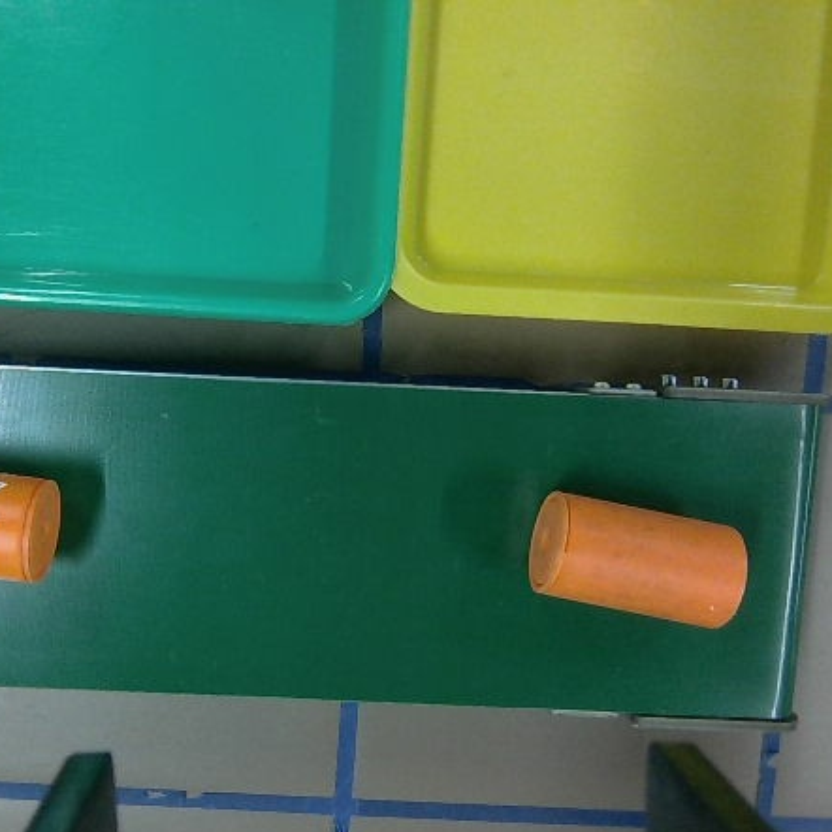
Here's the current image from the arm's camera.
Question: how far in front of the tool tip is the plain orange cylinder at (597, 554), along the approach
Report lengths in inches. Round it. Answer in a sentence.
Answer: Looking down the gripper's axis, the fingertips are behind the plain orange cylinder at (597, 554) by 9 in.

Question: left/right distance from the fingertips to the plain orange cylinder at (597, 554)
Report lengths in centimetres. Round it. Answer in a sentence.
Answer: The left-right offset of the plain orange cylinder at (597, 554) with respect to the end effector is 11 cm to the right.

